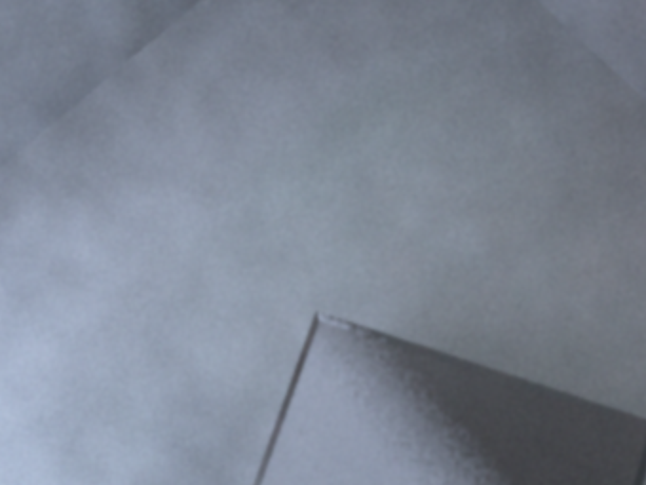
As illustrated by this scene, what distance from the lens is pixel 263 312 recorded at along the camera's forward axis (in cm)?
13.2

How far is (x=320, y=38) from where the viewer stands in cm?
14.5

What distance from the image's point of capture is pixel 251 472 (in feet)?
0.41

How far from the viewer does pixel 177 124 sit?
0.15 metres

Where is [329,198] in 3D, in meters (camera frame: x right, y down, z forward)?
(0.001, -0.008, 0.136)

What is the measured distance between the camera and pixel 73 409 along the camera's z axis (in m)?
0.13

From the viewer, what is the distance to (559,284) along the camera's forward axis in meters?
0.12

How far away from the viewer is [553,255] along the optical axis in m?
0.12

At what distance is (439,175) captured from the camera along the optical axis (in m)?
0.13

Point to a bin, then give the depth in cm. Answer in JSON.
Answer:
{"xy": [356, 153], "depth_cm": 13.7}
